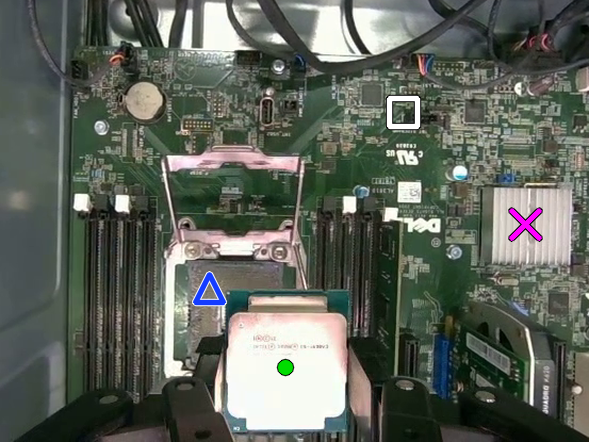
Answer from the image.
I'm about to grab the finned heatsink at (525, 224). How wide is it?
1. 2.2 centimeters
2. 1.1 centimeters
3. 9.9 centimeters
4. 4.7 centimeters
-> 4. 4.7 centimeters
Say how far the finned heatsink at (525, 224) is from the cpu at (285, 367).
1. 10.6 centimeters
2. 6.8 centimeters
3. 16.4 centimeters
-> 3. 16.4 centimeters
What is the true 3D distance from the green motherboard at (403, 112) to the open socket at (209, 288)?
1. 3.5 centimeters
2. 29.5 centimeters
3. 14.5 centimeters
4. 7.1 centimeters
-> 3. 14.5 centimeters
